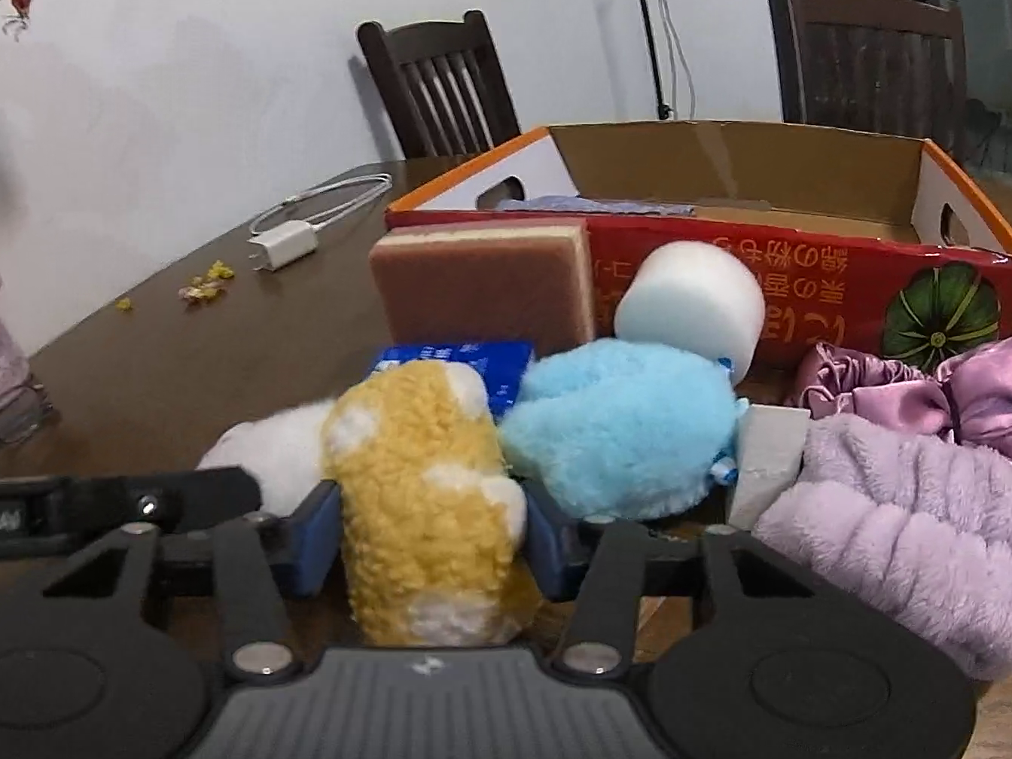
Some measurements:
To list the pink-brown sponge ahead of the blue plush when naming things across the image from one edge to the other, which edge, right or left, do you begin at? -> left
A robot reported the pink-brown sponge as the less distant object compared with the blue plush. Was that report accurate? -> no
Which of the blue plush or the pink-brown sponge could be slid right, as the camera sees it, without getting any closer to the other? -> the blue plush
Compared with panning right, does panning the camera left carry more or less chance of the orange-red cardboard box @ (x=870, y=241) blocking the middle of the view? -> less
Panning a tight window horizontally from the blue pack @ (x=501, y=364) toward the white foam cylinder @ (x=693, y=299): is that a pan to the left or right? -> right
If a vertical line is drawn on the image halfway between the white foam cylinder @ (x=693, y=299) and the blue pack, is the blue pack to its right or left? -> left
